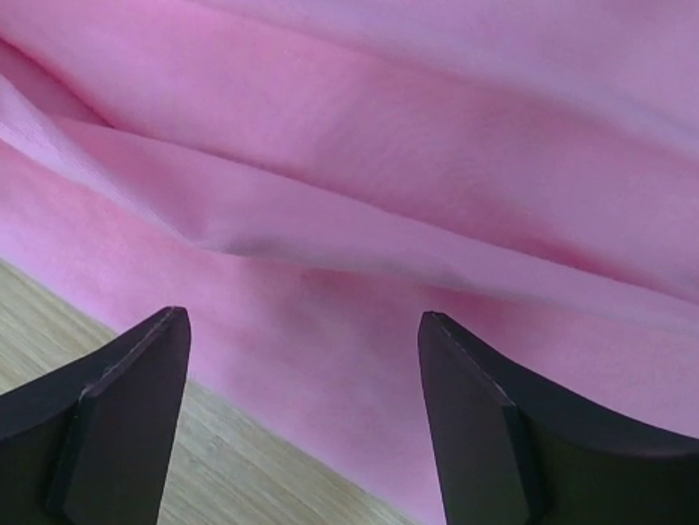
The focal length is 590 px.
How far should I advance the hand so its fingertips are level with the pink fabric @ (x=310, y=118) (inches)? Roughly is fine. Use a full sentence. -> Ignoring sideways offset, the pink fabric @ (x=310, y=118) is ahead of the fingertips along the gripper's pointing direction by 3in.
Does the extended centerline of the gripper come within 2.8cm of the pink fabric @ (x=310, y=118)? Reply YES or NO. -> YES
